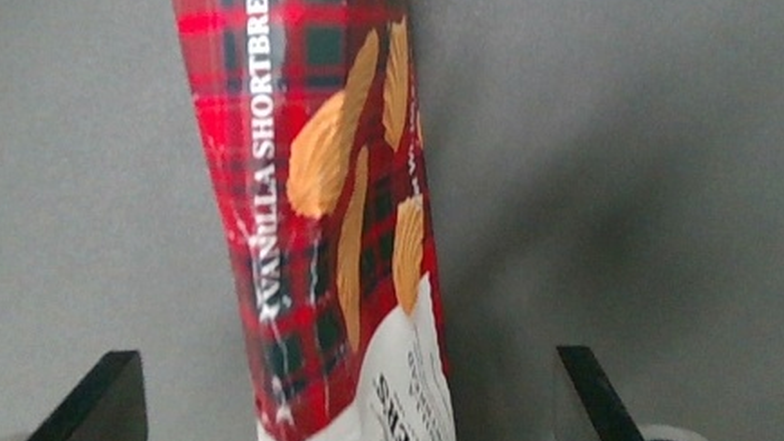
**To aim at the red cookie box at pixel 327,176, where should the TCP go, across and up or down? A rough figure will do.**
left 0.00 meters, then up 0.05 meters

